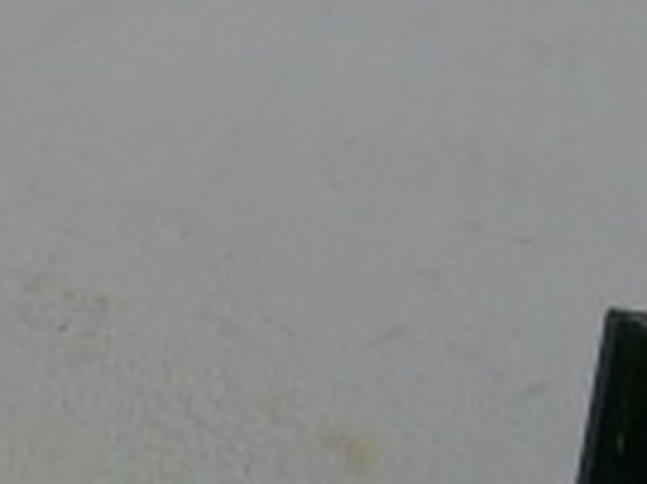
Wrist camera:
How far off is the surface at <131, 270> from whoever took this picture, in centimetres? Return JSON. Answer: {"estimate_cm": 21.5}
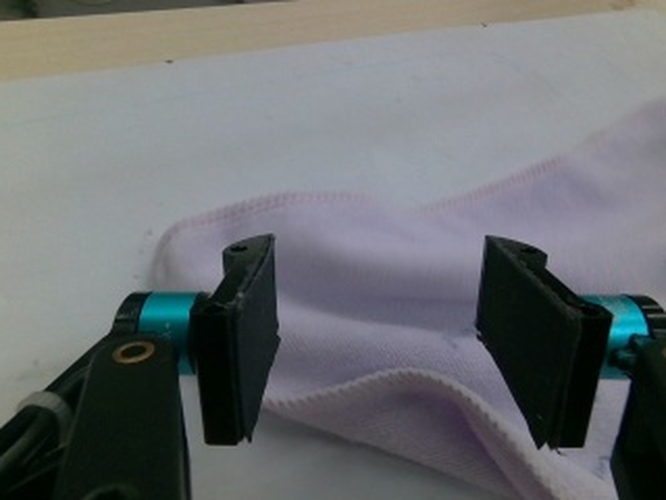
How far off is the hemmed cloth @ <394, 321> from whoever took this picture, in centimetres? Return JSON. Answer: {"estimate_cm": 15.3}
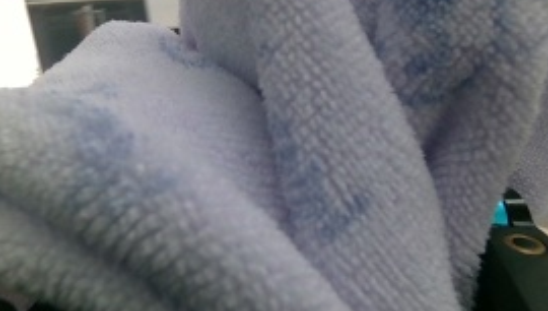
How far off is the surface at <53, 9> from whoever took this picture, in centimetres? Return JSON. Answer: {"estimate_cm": 163.7}
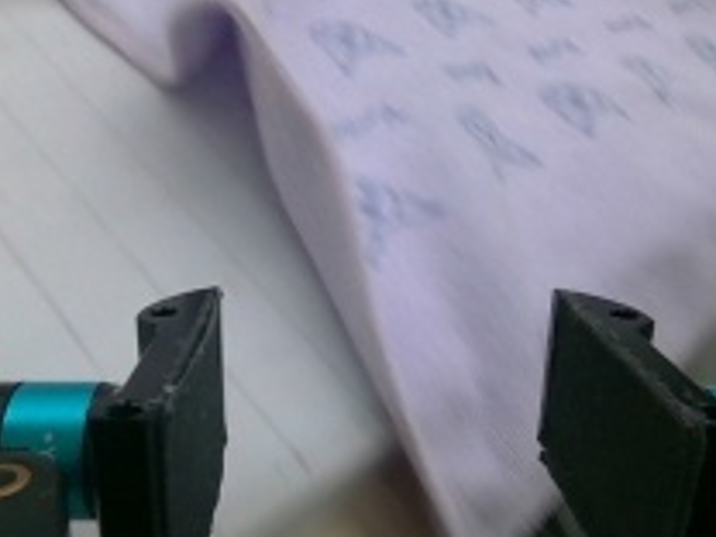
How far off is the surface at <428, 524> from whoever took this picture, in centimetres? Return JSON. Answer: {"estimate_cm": 14.5}
